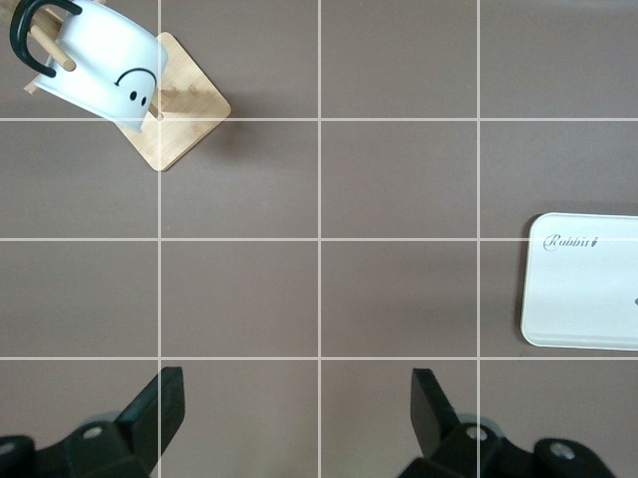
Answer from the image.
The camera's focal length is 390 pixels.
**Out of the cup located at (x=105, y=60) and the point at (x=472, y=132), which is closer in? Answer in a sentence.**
The cup located at (x=105, y=60) sits closer.

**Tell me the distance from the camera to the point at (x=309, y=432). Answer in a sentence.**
It's roughly 66.6 cm from the lens.

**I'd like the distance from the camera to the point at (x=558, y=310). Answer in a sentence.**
That's 63.5 cm.

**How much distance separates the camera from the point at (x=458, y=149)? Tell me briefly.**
Close to 61.8 cm.

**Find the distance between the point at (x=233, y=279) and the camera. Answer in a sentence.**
The point at (x=233, y=279) sits about 64.4 cm away.

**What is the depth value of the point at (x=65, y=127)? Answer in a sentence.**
The camera is 62.6 cm from the point at (x=65, y=127).

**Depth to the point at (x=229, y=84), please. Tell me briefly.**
Approximately 61.5 cm.

